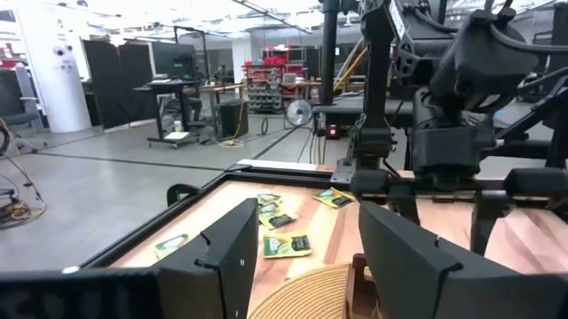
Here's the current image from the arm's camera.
> distance from camera to point x=489, y=57?
~0.24 metres.
> What's farther from the viewpoint: point x=85, y=29 or point x=292, y=211?
Point x=85, y=29.
> Estimate how far from the lens point x=432, y=151 is.
~0.27 metres.
> depth of point x=15, y=119
~4.61 metres.
> What distance separates point x=185, y=79 from the camera?
~4.26 metres.
> From where this photo was taken, how far away is point x=148, y=130?
~5.49 metres.
